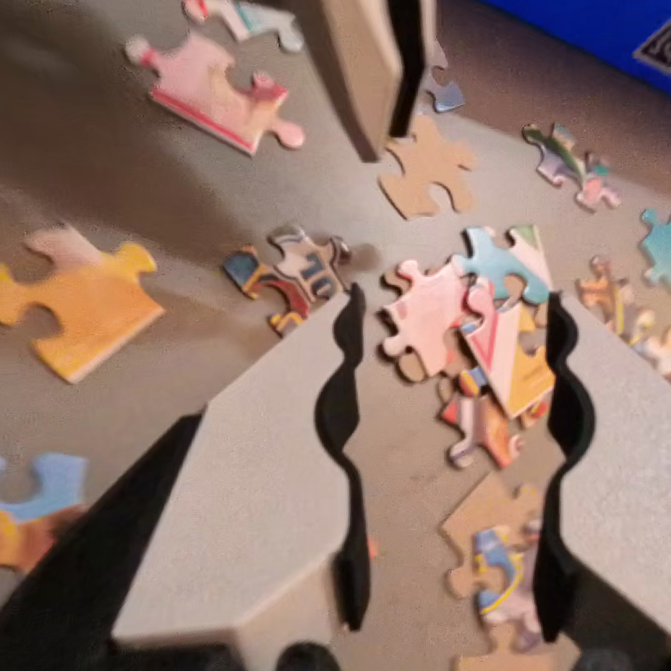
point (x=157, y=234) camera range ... 207 mm
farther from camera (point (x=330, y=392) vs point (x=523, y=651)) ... point (x=523, y=651)
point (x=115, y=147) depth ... 211 mm
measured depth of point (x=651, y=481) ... 73 mm
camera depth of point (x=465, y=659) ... 194 mm
